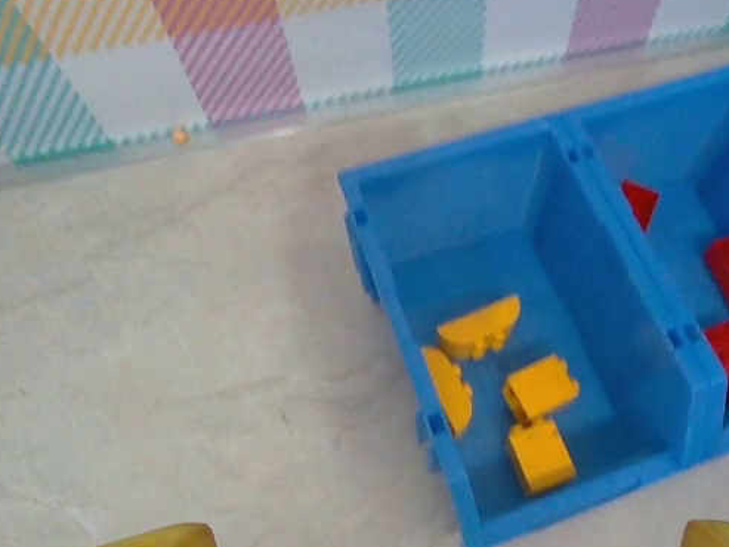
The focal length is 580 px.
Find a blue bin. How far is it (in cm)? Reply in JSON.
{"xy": [469, 222], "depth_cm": 44.3}
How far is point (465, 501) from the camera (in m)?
0.306
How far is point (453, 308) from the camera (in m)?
0.448
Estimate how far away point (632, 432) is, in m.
0.401
